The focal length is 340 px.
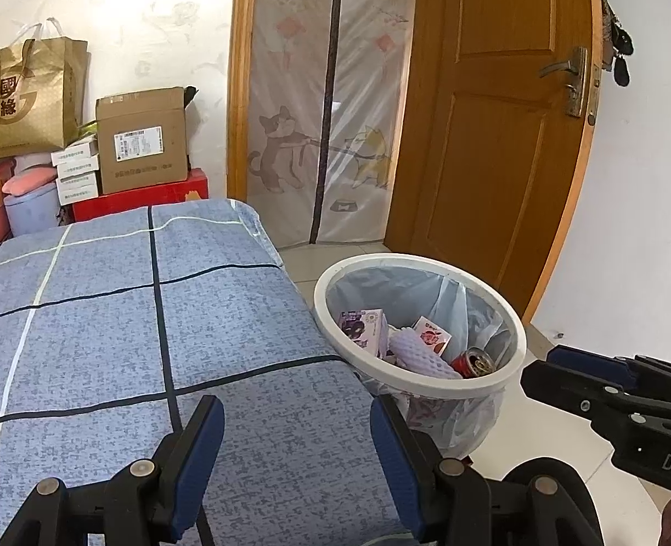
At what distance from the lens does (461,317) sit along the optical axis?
0.435 m

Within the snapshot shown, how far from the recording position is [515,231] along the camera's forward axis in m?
0.822

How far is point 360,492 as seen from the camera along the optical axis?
0.173 metres

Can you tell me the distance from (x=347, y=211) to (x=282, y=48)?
2.750 feet

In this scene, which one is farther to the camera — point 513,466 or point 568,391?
point 513,466

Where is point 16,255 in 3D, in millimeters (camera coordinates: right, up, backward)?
(-502, 48, -357)

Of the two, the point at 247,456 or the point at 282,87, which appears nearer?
the point at 247,456

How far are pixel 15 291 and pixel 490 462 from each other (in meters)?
1.053

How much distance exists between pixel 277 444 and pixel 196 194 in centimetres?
84.1

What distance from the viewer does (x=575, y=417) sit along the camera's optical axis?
0.861 m

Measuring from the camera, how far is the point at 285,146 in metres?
1.357

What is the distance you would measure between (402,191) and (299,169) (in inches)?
19.65

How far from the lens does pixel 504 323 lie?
37.2 cm

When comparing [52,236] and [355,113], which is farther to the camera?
[355,113]

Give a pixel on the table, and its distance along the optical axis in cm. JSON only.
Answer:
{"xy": [95, 325], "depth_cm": 26.2}

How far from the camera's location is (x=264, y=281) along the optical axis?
1.186 ft

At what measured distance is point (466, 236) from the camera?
3.547ft

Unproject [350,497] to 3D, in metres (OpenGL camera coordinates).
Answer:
(0.012, -0.132, -0.168)
